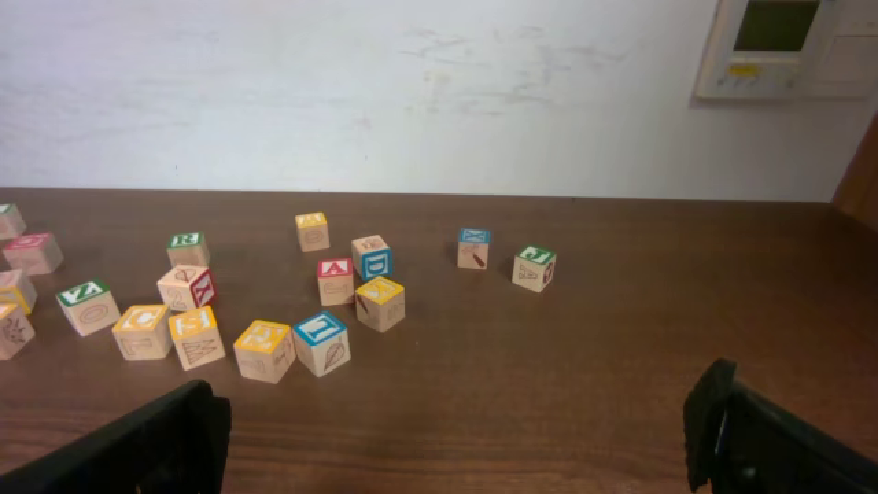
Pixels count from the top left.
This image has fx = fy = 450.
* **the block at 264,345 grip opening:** 4.4 centimeters
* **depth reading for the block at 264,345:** 31.4 centimeters
